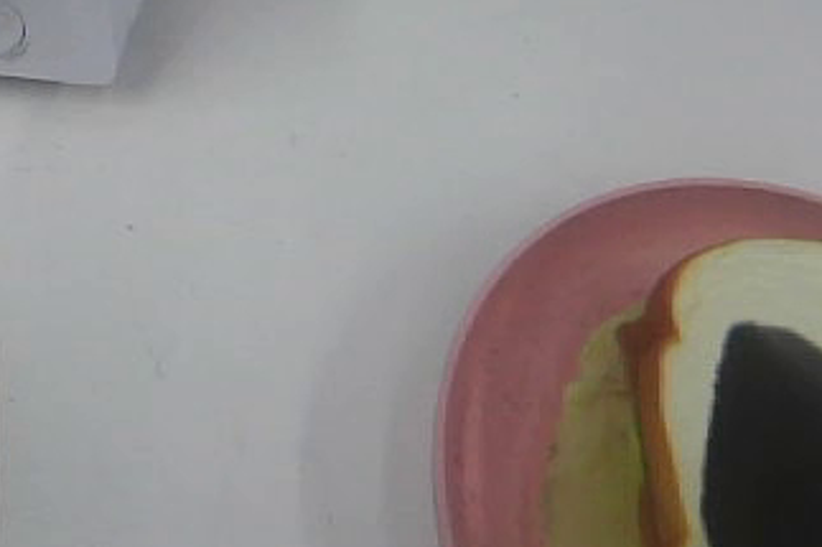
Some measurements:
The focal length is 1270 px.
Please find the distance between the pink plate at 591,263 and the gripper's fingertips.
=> 30.6cm.
